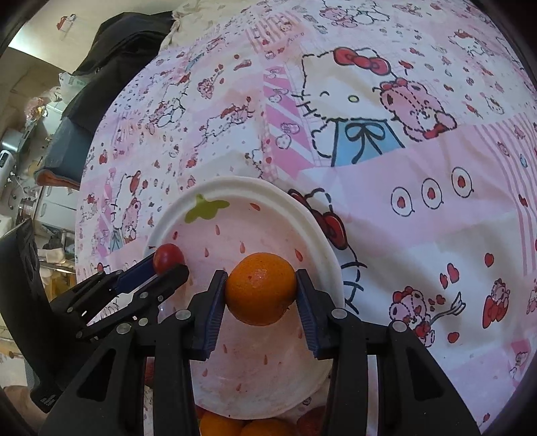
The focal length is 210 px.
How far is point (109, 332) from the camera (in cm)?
9.0
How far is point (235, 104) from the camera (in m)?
0.197
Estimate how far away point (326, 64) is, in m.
0.141
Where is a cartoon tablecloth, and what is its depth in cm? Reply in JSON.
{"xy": [419, 234], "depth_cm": 8.8}
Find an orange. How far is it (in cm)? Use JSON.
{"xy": [260, 288], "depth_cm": 9.8}
